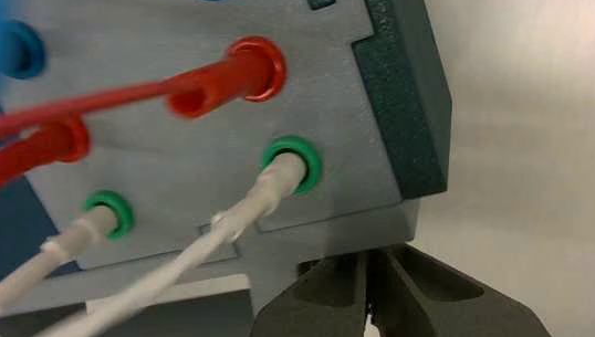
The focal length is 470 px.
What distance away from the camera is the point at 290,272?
4.87 inches

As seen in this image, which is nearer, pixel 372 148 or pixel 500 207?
pixel 372 148

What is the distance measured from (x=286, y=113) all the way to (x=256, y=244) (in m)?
0.037

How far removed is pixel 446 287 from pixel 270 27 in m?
0.066

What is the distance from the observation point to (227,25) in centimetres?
10.4

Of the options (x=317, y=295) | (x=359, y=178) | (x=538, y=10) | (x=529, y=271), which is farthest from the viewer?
(x=529, y=271)

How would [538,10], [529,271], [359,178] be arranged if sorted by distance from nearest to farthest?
[359,178]
[538,10]
[529,271]

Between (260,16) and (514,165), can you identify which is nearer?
(260,16)

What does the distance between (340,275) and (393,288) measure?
0.045 feet

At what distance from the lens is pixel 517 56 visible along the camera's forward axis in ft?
0.538

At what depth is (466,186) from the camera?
0.616ft

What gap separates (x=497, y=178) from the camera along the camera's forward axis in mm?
183

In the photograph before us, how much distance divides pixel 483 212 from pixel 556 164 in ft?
0.113

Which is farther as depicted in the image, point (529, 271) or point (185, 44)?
point (529, 271)

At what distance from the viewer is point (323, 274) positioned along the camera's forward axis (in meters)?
0.100

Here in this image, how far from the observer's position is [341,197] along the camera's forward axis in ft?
0.367

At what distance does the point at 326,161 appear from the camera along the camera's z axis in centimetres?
11.0

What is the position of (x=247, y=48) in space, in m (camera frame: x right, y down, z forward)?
(-0.011, -0.026, 0.103)

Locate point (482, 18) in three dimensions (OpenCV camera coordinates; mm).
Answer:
(66, -54, 162)

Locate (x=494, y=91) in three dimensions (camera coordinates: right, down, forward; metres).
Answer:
(0.074, -0.029, 0.170)

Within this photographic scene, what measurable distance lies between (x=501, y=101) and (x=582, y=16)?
0.039 metres

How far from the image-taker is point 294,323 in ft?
0.256

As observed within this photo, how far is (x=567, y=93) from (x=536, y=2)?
3.5 cm
